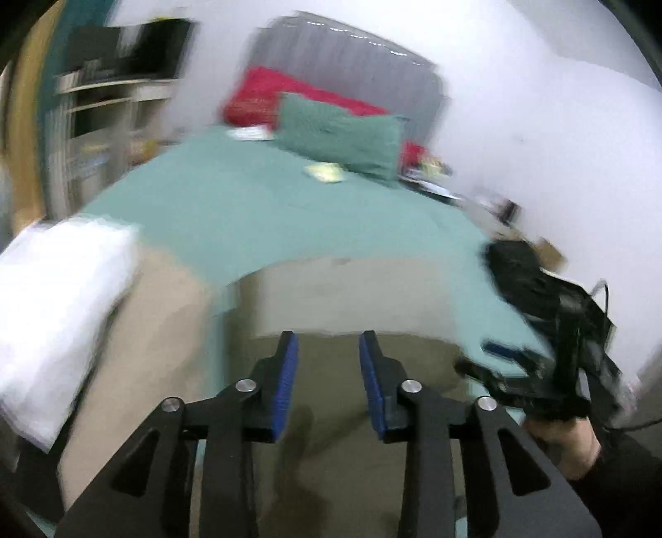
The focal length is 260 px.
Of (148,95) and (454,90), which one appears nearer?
(148,95)

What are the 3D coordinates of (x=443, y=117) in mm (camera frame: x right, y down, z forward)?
(899, -1182, 1566)

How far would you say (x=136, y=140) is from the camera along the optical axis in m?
1.116

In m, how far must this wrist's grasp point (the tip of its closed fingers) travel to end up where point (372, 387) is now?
0.049

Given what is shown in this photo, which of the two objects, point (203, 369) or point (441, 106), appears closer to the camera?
point (203, 369)

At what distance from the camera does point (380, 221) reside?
720 mm

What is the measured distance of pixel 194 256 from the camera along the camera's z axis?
0.354 meters

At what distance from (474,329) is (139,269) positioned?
58.0cm

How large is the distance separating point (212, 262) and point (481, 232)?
49.98 inches

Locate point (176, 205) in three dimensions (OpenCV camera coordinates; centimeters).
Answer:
(-30.4, -13.1, 43.7)

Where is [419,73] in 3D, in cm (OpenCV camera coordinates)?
(63.9, -136.8, 129.8)

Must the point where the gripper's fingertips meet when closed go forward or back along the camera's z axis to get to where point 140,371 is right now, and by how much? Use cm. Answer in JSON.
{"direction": "forward", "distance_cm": 2.3}

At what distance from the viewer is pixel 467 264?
0.727m

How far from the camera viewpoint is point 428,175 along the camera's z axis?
4.220 ft

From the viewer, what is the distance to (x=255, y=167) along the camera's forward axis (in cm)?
73.3

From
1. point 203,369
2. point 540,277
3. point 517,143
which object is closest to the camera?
point 203,369

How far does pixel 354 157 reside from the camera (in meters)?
1.024

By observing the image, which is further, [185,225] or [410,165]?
[410,165]

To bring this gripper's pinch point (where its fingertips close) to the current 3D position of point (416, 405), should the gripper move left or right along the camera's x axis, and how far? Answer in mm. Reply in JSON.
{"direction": "right", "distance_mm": 27}

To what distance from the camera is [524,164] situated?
5.962 ft

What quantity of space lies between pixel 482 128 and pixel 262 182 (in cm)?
201.3

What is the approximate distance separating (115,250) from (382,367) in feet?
0.769

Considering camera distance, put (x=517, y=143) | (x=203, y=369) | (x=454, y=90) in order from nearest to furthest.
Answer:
(x=203, y=369) < (x=454, y=90) < (x=517, y=143)

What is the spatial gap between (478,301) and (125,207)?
0.827 meters

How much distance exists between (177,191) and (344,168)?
74.9 cm

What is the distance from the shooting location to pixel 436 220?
954 millimetres

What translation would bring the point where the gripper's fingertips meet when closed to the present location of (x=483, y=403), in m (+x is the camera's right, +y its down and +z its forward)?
(0.051, 0.008, -0.068)
